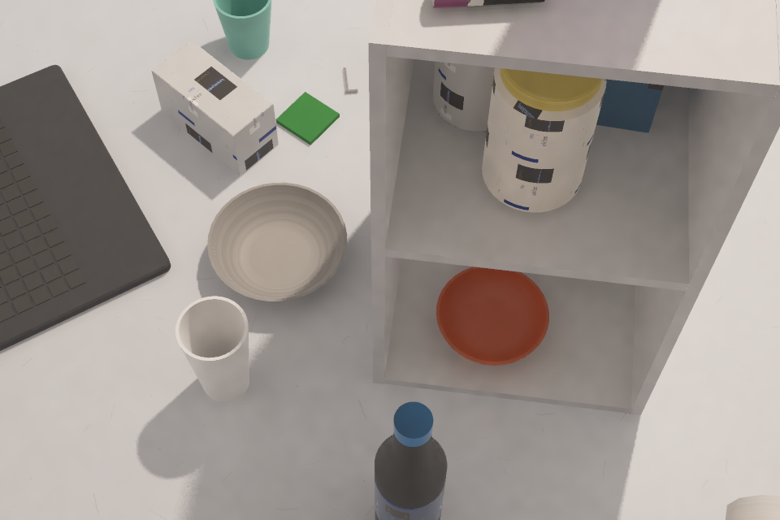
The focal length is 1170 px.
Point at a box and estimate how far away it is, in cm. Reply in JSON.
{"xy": [216, 107], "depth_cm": 123.2}
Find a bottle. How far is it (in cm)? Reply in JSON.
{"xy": [410, 468], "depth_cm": 92.3}
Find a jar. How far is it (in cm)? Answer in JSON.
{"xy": [539, 136], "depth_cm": 85.7}
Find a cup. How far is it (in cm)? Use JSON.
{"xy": [245, 29], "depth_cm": 130.5}
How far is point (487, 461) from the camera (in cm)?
111.0
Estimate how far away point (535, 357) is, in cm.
115.4
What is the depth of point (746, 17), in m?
0.735
